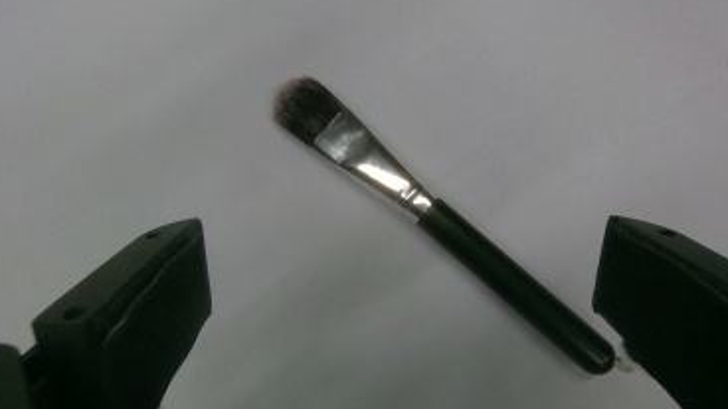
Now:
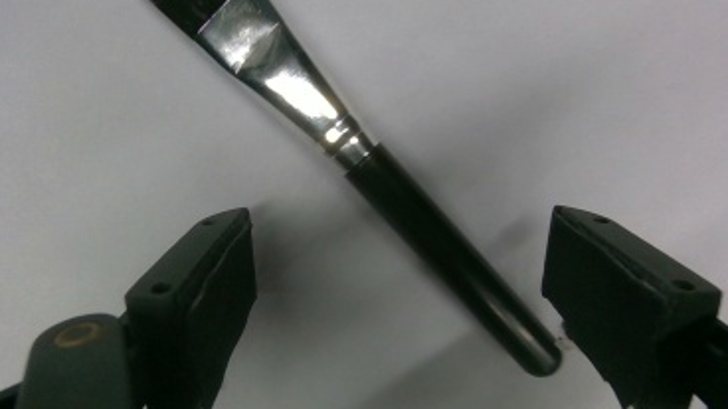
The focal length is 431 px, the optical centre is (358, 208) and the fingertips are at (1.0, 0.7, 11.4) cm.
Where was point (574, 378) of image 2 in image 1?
[633, 381]
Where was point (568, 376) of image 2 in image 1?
[628, 378]
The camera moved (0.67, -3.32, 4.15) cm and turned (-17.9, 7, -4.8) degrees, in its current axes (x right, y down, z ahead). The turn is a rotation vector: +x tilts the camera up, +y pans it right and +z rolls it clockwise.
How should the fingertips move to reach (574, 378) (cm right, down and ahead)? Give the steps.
In image 1: (633, 381)
Lens distortion: small
Corrected for the turn = (633, 381) rotated by (17.9, -7, 4.8) degrees = (539, 249)
Shift in y = 249 - 378 = -129 px
Pixels from centre = 249 - 208 = 41 px
Depth = (focal length * move down - pixels from centre * move ahead) / shift = (431 * (-3.32) - 41 * 4.15) / (-129) = (-1430.92 - 170.15) / (-129) = -1601.07 / (-129) = 12.4 cm
Right of the camera = (x - centre x) * depth / focal length = (574 - 358) * 12.4 / 431 = 6.2 cm
Down from the camera = (y - centre y) * depth / focal length = (378 - 208) * 12.4 / 431 = 4.9 cm
From the fingertips = (right, down, depth) - fingertips = (6.2, 4.9, 12.4) - (1.0, 0.7, 11.4) = (5.2, 4.2, 1.0) cm
Is that point where the fingertips would close? no
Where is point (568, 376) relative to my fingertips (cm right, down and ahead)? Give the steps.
In image 1: (628, 378)
Lens distortion: small
Corrected for the turn = (628, 378) rotated by (17.9, -7, 4.8) degrees = (536, 246)
Shift in y = 246 - 376 = -130 px
Pixels from centre = 246 - 208 = 38 px
Depth = (focal length * move down - pixels from centre * move ahead) / shift = (431 * (-3.32) - 38 * 4.15) / (-130) = (-1430.92 - 157.7) / (-130) = -1588.62 / (-130) = 12.2 cm
Right of the camera = (x - centre x) * depth / focal length = (568 - 358) * 12.2 / 431 = 5.9 cm
Down from the camera = (y - centre y) * depth / focal length = (376 - 208) * 12.2 / 431 = 4.8 cm
From the fingertips = (right, down, depth) - fingertips = (5.9, 4.8, 12.2) - (1.0, 0.7, 11.4) = (4.9, 4.1, 0.8) cm
Is that point where the fingertips would close? no
